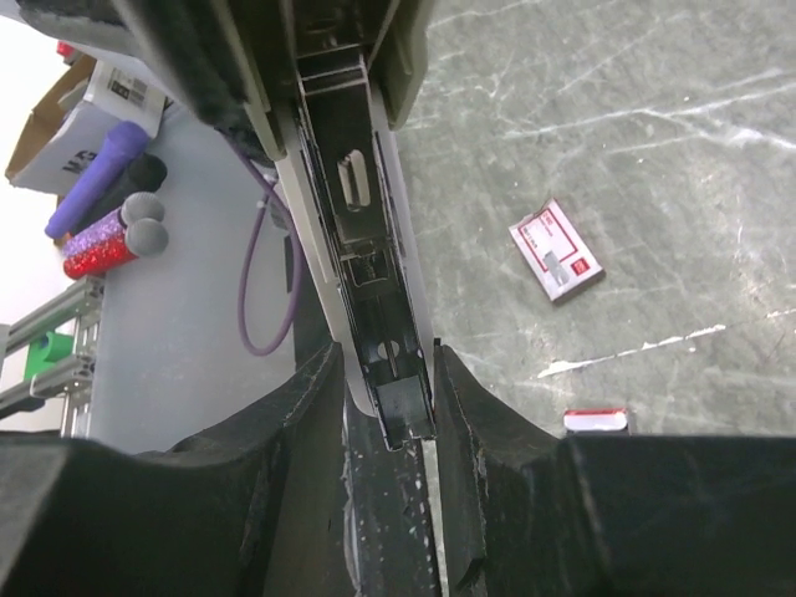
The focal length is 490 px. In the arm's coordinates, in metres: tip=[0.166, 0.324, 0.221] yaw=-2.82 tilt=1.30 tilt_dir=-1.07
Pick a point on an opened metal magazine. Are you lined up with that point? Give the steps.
Opened metal magazine: pixel (361, 224)
Going straight down, the gripper lands at: (389, 356)
Gap right in the picture: about 0.014 m, after correcting for the viewing angle (in raw pixels, the point is left of the landing spot)
Gap up in the picture: about 0.025 m
Picture right, in the arm's axes = (cos(yaw), sin(yaw)) = (cos(-2.82), sin(-2.82)) = (-0.949, -0.316)
Picture up, in the arm's axes = (-sin(yaw), cos(yaw)) = (0.316, -0.949)
Move = gap right * picture right + gap up * picture up = 0.014 * (-0.949, -0.316) + 0.025 * (0.316, -0.949) = (-0.005, -0.028) m
Target = tip + move = (0.166, 0.324) + (-0.005, -0.028) = (0.161, 0.296) m
Length of the move = sqrt((-0.005)^2 + (-0.028)^2) = 0.028 m
Lined up (within 0.02 m)? 0.028 >= 0.02, so no
